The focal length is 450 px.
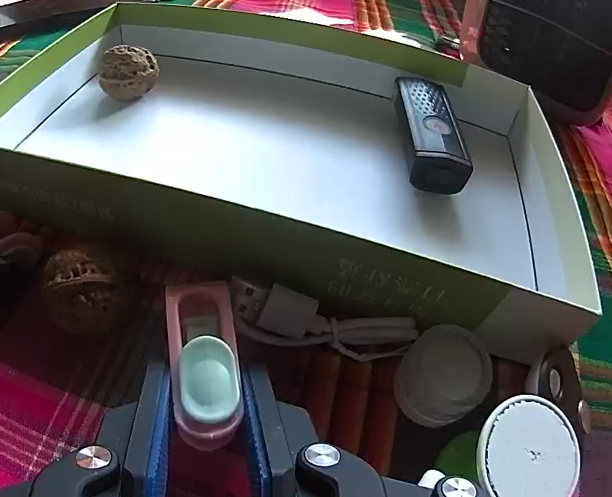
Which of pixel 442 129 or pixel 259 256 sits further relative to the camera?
pixel 442 129

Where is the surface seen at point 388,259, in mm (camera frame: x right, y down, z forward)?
(22, 3, 121)

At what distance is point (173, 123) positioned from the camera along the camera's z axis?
0.197 m

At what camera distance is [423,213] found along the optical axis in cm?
18.2

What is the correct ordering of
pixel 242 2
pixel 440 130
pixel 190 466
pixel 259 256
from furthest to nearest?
1. pixel 242 2
2. pixel 440 130
3. pixel 259 256
4. pixel 190 466

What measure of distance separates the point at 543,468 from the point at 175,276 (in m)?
0.126

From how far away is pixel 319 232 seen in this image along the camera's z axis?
0.119m

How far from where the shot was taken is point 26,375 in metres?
0.113

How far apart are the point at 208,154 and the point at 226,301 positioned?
88mm

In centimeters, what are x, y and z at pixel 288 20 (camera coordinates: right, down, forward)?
(-0.4, -11.9, 21.4)

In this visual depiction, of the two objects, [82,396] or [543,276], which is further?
[543,276]

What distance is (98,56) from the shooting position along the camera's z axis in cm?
21.6

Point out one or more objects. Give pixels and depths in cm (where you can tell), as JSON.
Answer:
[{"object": "walnut", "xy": [129, 71], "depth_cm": 18.9}, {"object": "white disc", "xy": [529, 458], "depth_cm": 9.2}, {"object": "white round lid", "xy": [443, 374], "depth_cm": 12.0}, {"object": "green-walled open box", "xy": [204, 214], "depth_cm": 12.4}, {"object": "white cable", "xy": [321, 327]}]

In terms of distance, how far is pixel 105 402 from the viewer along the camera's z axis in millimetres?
114

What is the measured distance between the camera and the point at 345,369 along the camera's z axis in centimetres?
13.4

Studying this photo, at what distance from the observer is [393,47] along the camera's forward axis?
214mm

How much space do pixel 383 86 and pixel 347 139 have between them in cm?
5.0

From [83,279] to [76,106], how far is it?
0.131 m
